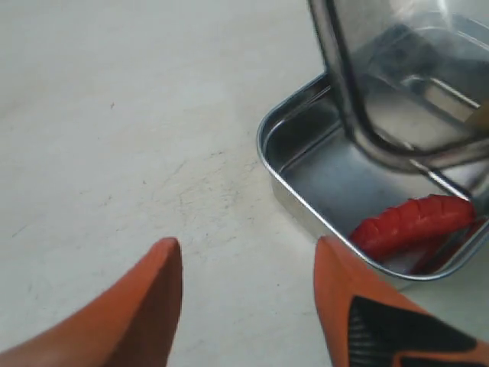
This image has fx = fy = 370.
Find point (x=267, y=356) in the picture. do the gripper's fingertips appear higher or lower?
Higher

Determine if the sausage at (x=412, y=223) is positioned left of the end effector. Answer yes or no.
No

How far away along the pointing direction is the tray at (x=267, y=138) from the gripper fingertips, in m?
Roughly 0.158 metres

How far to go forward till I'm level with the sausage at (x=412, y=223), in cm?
Roughly 11.8 centimetres

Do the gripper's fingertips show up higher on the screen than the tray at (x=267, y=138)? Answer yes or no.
No

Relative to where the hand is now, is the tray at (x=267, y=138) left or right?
Right

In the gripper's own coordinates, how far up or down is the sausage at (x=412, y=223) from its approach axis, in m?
Down 0.050 metres

